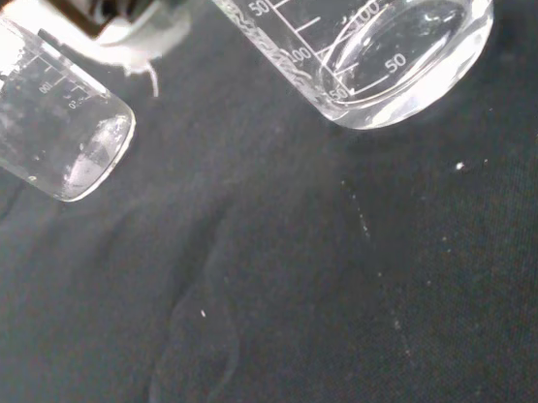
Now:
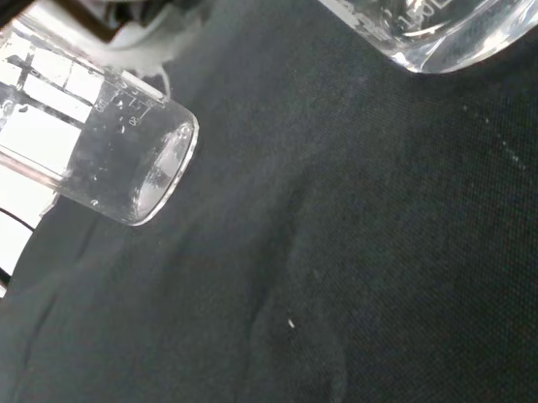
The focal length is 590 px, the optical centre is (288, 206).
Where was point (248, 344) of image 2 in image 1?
[167, 324]
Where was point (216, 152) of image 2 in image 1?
[151, 154]
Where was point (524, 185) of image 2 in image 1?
[368, 248]
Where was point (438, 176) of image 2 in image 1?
[319, 227]
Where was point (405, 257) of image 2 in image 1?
[289, 280]
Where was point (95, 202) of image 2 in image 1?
[30, 176]
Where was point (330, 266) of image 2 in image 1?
[237, 276]
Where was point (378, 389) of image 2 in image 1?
[259, 367]
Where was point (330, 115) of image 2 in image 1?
[251, 153]
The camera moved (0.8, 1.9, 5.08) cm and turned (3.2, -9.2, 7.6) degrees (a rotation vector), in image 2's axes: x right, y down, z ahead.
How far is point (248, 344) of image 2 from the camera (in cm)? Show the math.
Match in image 1: (167, 324)
Lens distortion: small
Corrected for the turn = (167, 324) rotated by (-3.2, 9.2, -7.6) degrees = (281, 365)
Parallax in x = 281 - 248 = 33 px
Pixels from centre = 281 - 288 = -7 px
Depth = (focal length × move right - pixels from centre × move ahead) / parallax = (590 × 0.8 - (-7) × 5.08) / 33 = (472 - (-35.56)) / 33 = 507.56 / 33 = 15.4 cm
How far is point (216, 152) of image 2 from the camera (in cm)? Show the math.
Match in image 1: (151, 154)
Lens distortion: small
Corrected for the turn = (151, 154) rotated by (-3.2, 9.2, -7.6) degrees = (245, 200)
Parallax in y = 200 - 152 = 48 px
Pixels from centre = 200 - 206 = -6 px
Depth = (focal length × move down - pixels from centre × move ahead) / parallax = (590 × 1.9 - (-6) × 5.08) / 48 = (1121 - (-30.48)) / 48 = 1151.48 / 48 = 24.0 cm
